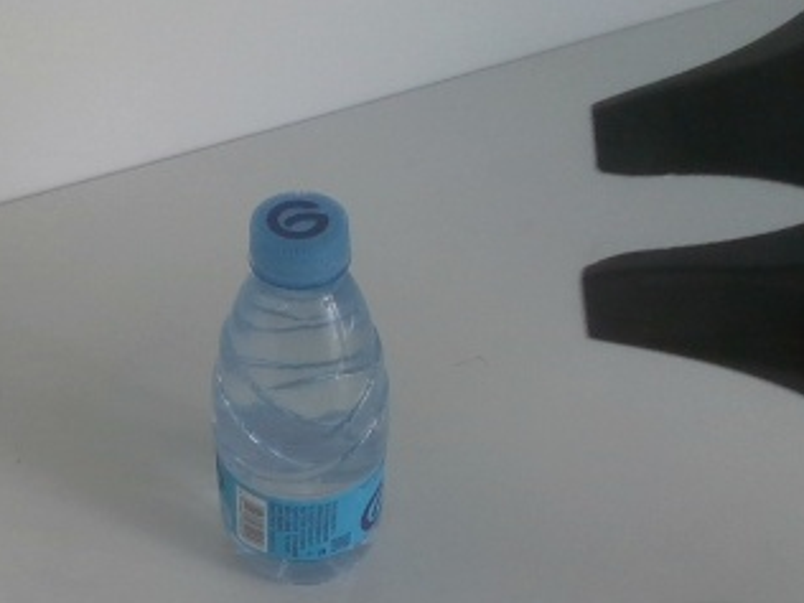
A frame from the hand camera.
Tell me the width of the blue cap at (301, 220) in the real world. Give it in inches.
It measures about 1.2 inches.
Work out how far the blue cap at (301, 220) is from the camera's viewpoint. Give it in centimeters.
The camera is 35.9 centimeters from the blue cap at (301, 220).
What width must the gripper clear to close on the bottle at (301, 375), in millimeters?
About 63 millimeters.
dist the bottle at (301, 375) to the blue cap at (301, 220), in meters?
Roughly 0.053 meters in a straight line.
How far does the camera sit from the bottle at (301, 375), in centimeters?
Its depth is about 38.2 centimeters.
